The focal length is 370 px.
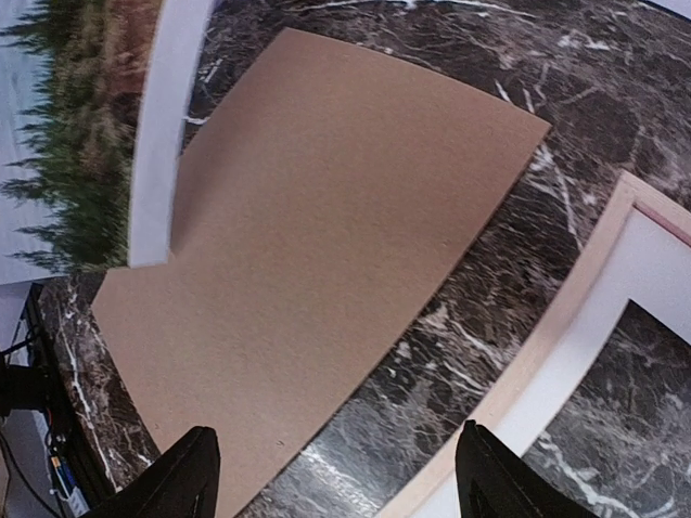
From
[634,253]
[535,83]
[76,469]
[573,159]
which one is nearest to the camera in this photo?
[634,253]

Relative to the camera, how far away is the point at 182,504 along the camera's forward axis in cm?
6.9

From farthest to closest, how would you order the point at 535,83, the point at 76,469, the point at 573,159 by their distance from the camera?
1. the point at 76,469
2. the point at 535,83
3. the point at 573,159

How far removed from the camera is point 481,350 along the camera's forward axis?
0.207 meters

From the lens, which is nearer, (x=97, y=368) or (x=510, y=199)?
(x=510, y=199)

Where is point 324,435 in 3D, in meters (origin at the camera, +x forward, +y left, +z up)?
(0.231, 0.013, -0.119)

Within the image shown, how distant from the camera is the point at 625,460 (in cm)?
15.2

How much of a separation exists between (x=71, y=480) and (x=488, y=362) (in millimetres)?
516

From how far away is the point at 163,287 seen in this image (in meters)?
0.326

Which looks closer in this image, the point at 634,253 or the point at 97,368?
the point at 634,253

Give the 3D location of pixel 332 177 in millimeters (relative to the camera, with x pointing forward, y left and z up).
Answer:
(278, 10, 62)

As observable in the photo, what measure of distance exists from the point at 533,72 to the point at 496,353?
0.208m

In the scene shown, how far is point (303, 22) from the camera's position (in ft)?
1.171

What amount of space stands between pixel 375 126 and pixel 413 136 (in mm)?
33

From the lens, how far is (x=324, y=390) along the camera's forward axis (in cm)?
23.5

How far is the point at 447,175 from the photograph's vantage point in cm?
24.1

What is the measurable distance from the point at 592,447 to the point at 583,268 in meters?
0.105

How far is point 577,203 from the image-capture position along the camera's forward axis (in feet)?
0.665

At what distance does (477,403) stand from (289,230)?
0.182 metres

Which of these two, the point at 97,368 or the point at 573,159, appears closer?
the point at 573,159

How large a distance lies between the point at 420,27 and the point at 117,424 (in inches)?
19.49

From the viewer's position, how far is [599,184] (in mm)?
199

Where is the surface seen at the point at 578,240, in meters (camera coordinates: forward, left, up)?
(0.197, -0.143, 0.012)
